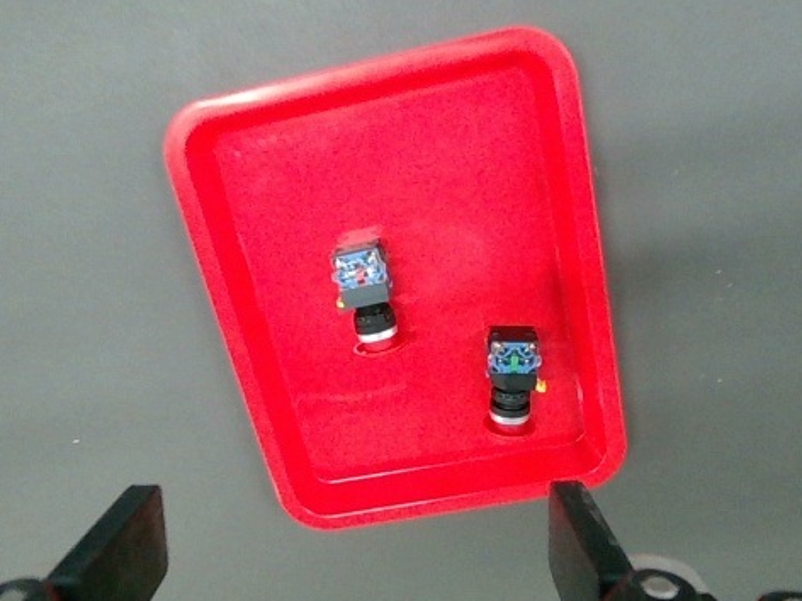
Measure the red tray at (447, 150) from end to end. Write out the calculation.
Real size ≈ 33.1 cm
Edges: (359, 64), (460, 507)
Size in pixels = √((460 - 359)² + (507 - 64)²) = 454 px
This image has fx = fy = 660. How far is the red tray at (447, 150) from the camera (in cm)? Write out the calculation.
Depth = focal length × real size / size in pixels = 660 × 33.1 / 454 = 48.1 cm
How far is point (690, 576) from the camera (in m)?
0.545
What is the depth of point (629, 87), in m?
0.425
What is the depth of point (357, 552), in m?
0.552
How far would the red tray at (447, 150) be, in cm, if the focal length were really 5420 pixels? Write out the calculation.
Depth = focal length × real size / size in pixels = 5420 × 33.1 / 454 = 395.2 cm
